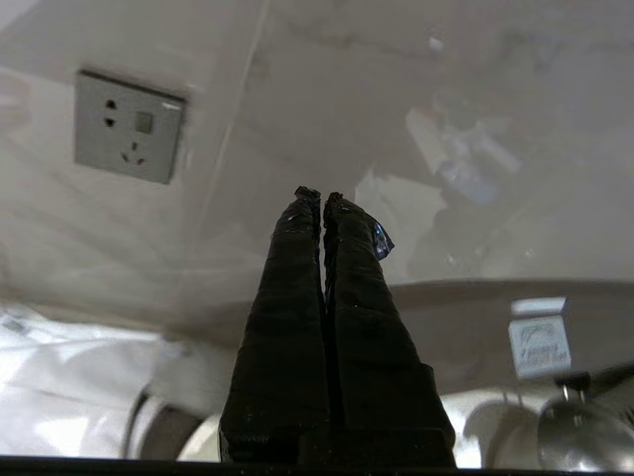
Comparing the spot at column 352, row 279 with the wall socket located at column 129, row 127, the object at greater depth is the wall socket located at column 129, row 127.
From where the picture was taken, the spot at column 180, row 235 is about 0.47 metres away.
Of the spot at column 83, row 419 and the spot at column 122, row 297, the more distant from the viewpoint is the spot at column 122, row 297.
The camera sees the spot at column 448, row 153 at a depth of 0.45 metres.
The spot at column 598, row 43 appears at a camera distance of 0.39 metres.
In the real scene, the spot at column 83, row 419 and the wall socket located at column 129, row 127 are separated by 0.33 metres, point to point.
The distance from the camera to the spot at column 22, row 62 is 0.33 metres.
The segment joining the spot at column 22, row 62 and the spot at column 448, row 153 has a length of 0.39 metres.
